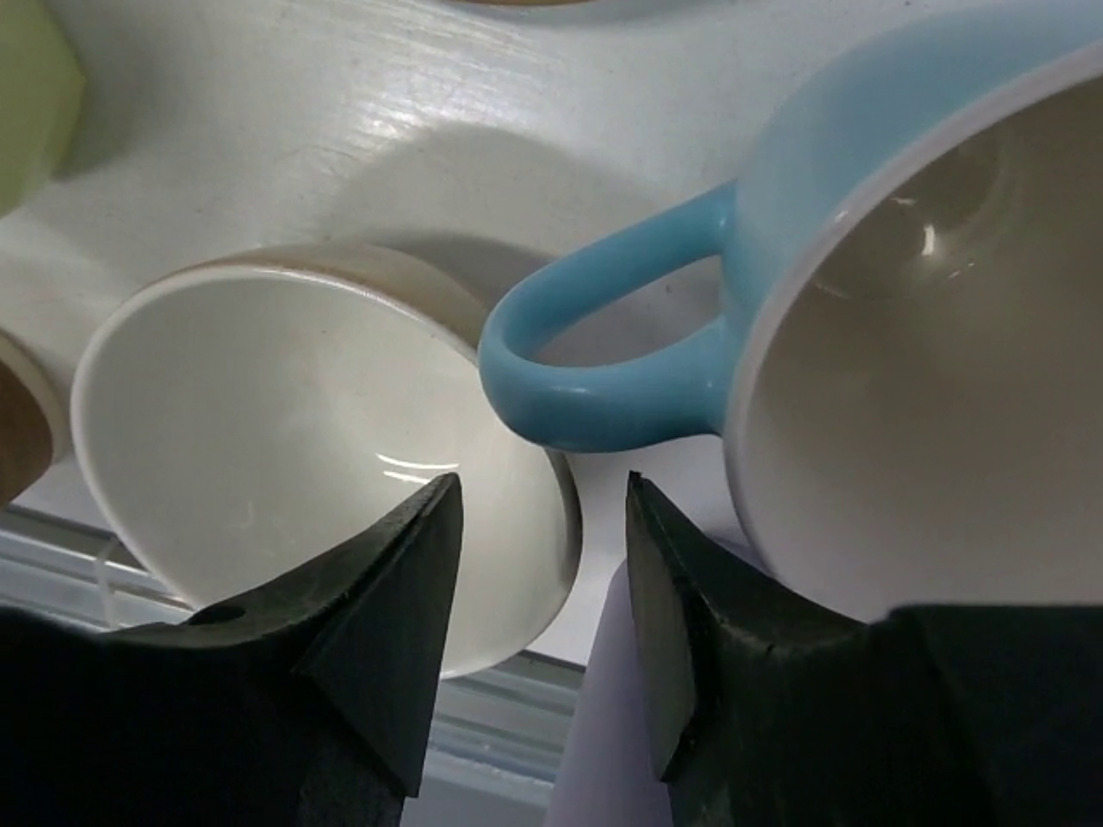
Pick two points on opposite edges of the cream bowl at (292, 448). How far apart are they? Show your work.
True size: about 10.9 cm
Edges: (76, 368), (578, 508)
Apparent size = sqrt((578 - 76)^2 + (508 - 368)^2) = 521 px
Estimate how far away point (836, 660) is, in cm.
4.1
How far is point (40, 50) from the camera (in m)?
0.153
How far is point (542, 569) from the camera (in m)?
0.164
